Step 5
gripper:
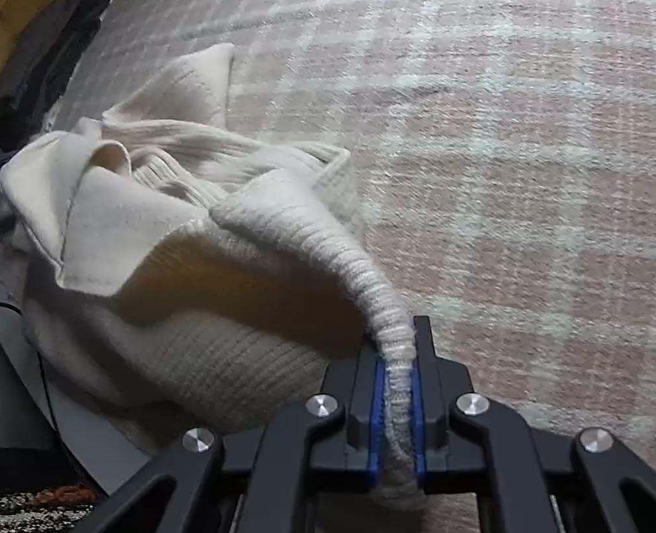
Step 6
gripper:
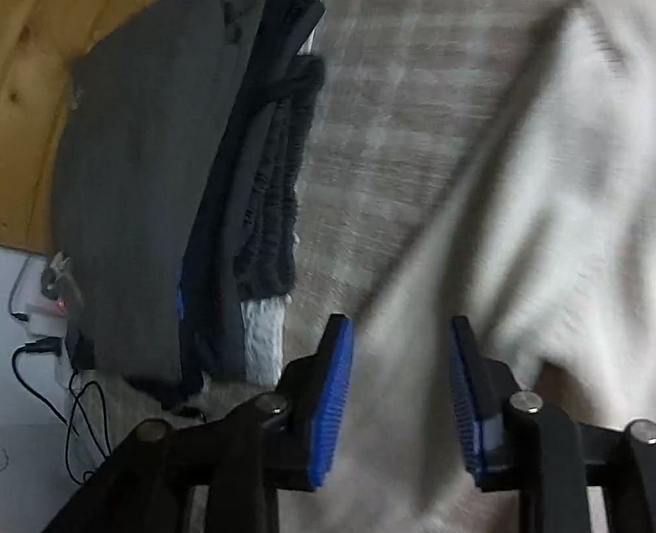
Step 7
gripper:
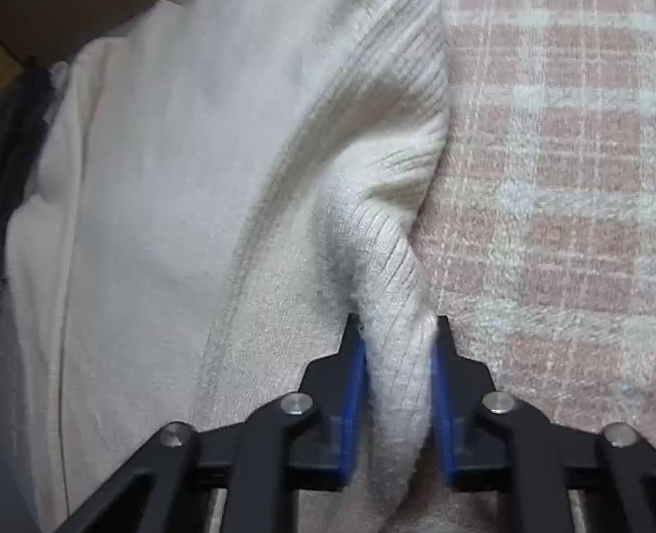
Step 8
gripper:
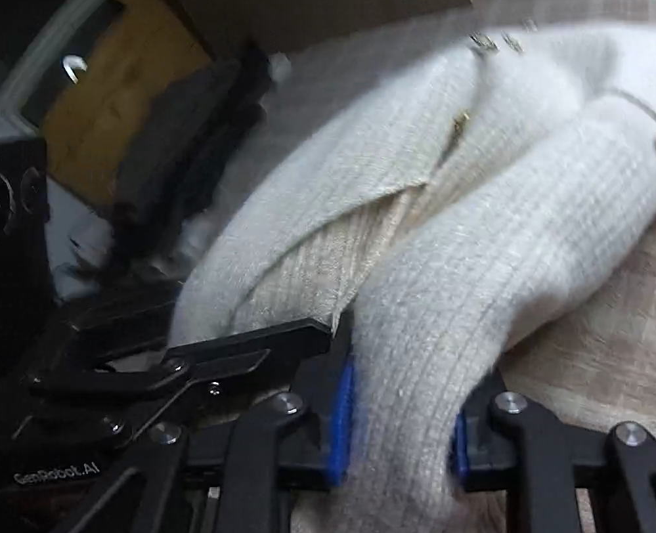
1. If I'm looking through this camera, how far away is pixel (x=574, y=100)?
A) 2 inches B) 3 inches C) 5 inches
C
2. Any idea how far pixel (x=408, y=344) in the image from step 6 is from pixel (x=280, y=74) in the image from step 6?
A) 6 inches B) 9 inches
A
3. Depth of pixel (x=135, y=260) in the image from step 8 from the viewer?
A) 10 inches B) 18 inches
B
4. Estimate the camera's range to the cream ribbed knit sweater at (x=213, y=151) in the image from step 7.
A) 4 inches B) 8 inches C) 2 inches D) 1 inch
B
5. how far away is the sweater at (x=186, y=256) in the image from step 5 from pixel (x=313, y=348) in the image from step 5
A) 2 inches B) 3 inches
A
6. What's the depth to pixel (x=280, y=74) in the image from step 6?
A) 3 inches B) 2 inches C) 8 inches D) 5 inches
C
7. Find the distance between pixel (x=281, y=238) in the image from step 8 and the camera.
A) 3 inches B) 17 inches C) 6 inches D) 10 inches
C
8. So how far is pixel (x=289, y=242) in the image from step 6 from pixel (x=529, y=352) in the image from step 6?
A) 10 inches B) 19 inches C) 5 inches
C
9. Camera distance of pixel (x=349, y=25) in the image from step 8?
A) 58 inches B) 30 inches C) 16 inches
C
